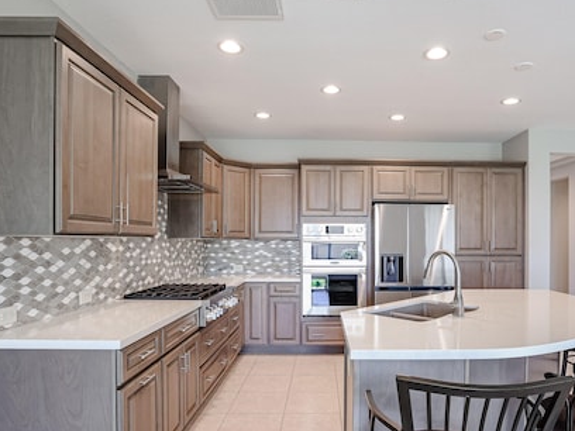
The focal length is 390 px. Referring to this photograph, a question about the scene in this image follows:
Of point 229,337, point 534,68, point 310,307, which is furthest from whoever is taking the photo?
point 310,307

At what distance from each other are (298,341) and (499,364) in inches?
118

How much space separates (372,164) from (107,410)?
144 inches

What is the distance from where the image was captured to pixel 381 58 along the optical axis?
9.35 feet

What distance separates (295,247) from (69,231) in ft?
11.0

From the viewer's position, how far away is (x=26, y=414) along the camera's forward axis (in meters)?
1.77

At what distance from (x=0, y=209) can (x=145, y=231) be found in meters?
0.79

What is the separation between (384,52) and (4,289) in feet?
8.52

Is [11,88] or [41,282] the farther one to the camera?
[41,282]

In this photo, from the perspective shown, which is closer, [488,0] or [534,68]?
[488,0]

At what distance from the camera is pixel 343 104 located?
3.82m

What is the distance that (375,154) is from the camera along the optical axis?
5.09 m

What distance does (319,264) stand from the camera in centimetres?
450

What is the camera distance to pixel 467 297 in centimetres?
276

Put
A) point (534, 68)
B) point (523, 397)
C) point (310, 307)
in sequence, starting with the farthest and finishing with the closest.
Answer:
point (310, 307) > point (534, 68) > point (523, 397)

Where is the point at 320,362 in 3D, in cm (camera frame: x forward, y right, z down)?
(417, 37, 161)

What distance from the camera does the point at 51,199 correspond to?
181 cm

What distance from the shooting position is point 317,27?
2500mm

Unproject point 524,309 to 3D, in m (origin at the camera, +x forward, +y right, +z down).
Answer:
(2.25, 1.47, 0.58)

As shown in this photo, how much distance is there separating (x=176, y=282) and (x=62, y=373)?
2340mm

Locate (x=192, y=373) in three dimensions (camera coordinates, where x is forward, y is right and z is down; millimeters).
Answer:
(2672, -630, 1079)

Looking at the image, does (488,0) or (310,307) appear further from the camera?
(310,307)

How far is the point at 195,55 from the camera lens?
2.97 meters
